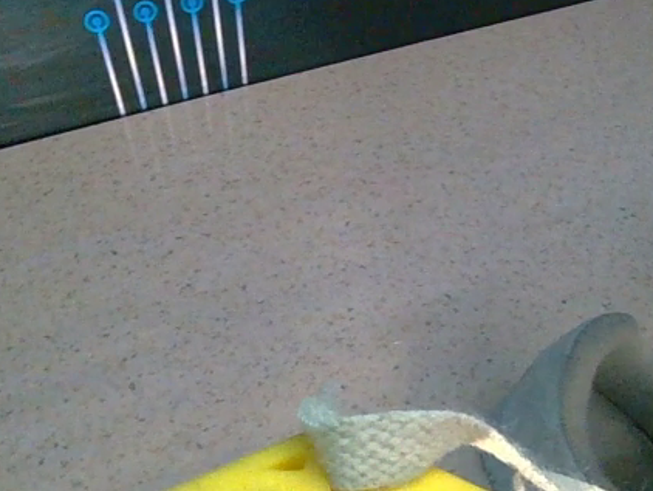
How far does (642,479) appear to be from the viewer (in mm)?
288

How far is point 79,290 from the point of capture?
1.320 ft

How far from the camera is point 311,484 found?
7.4cm

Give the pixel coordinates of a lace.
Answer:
(381,443)

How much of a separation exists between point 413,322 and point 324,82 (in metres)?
0.259

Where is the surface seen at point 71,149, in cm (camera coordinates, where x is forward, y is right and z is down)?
(48.6, -20.6, -7.8)

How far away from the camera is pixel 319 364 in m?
0.375

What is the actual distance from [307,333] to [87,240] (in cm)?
17.4

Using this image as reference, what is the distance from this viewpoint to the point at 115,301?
0.398 meters

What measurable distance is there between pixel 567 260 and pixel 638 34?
1.092 feet

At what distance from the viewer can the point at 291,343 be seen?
1.259 ft

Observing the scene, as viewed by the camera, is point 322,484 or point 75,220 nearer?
point 322,484

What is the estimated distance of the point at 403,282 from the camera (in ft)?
1.362

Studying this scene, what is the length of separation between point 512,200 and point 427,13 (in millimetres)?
227

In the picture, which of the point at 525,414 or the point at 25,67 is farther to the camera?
the point at 25,67

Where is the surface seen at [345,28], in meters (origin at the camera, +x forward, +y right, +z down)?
(0.556, 0.018, -0.200)

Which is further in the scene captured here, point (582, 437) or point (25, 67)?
point (25, 67)

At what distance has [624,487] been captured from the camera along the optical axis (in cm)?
29.1
